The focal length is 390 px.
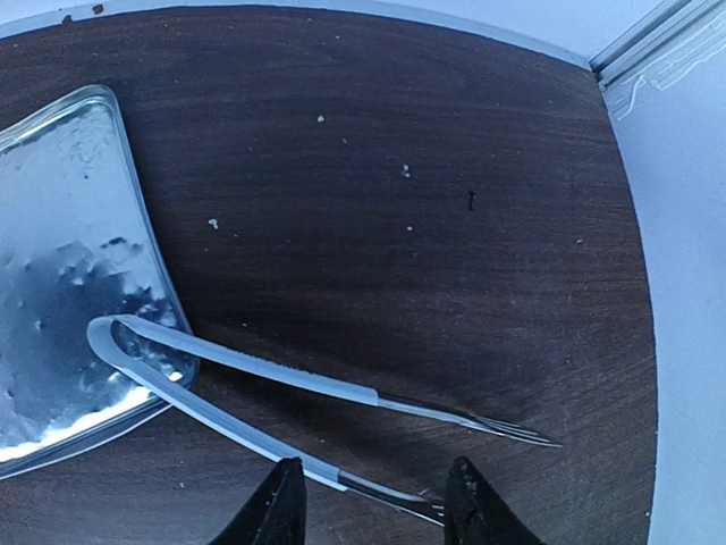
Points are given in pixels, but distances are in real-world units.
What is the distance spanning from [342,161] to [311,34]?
4.02 inches

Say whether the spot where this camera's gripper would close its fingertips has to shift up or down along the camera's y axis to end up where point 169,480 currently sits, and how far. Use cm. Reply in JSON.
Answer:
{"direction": "down", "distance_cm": 5.2}

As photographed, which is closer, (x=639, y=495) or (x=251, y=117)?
(x=251, y=117)

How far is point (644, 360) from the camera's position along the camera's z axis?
10.07 inches

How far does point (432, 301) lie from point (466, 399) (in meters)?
0.060

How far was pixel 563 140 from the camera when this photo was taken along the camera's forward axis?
0.271 m

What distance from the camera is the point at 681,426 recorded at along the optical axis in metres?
0.244

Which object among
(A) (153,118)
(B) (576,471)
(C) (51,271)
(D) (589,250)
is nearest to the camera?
(C) (51,271)

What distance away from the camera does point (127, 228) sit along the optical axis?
6.81 inches

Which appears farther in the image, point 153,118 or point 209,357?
point 153,118

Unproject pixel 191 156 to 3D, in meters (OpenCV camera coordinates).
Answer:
(-0.098, -0.063, 0.191)

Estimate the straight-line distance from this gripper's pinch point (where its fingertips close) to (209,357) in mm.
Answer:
106

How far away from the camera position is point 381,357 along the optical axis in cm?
19.9

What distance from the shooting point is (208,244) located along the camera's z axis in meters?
0.186

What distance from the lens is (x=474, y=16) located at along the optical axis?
0.276m

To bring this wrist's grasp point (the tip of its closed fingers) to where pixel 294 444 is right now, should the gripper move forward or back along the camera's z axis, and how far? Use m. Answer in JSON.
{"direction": "forward", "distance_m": 0.087}

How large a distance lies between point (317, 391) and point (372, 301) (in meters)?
0.055

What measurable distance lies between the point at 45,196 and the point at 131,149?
0.058 meters

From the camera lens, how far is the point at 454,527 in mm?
80

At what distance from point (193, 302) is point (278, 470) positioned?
12.0cm

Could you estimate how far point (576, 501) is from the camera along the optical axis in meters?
0.216

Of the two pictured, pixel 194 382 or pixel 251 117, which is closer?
pixel 194 382

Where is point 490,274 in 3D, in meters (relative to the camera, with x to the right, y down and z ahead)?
(0.074, 0.003, 0.227)

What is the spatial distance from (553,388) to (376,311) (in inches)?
5.19

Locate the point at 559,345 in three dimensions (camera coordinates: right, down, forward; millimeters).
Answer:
(128, 51, 232)

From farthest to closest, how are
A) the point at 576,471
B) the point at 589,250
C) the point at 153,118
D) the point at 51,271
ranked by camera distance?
the point at 589,250 > the point at 576,471 > the point at 153,118 > the point at 51,271

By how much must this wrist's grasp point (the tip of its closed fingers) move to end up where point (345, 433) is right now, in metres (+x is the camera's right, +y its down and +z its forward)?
(-0.014, 0.030, 0.094)
